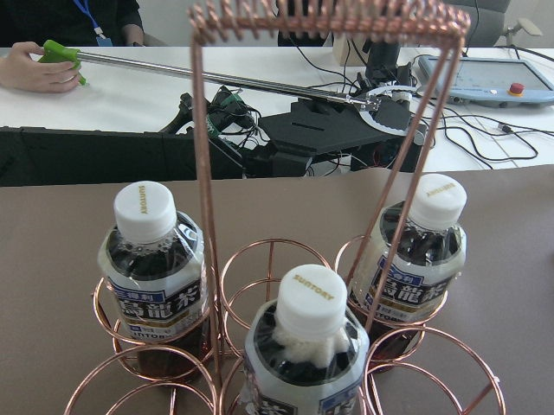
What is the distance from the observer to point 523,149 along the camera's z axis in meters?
0.84

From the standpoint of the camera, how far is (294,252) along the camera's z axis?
1.534 feet

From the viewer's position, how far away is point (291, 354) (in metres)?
0.18

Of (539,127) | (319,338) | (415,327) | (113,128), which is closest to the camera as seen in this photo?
(319,338)

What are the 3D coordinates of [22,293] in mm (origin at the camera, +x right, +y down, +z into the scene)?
(-257, 85, 406)

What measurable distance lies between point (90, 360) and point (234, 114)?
434 mm

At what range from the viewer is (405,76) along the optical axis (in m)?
0.84

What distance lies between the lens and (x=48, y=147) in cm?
54.2

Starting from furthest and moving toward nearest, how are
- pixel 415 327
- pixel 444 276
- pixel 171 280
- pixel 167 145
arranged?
pixel 167 145 > pixel 415 327 > pixel 444 276 > pixel 171 280

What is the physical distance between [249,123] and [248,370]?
56.6 centimetres

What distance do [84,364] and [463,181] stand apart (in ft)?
1.72

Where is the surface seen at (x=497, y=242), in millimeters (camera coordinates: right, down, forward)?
(272, 41, 498)

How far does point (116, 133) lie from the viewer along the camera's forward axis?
1.753 feet

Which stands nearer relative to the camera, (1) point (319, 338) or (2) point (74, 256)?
(1) point (319, 338)

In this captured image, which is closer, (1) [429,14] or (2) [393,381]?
(1) [429,14]

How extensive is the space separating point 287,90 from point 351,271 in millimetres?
498

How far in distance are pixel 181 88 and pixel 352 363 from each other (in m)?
0.87

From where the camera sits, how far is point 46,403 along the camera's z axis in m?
0.33

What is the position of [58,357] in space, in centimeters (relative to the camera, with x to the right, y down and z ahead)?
(-19.7, 13.3, 36.1)

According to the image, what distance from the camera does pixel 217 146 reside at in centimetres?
54.8

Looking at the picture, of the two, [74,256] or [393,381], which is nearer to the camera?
[393,381]

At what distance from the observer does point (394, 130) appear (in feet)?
2.00

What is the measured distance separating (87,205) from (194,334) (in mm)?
297
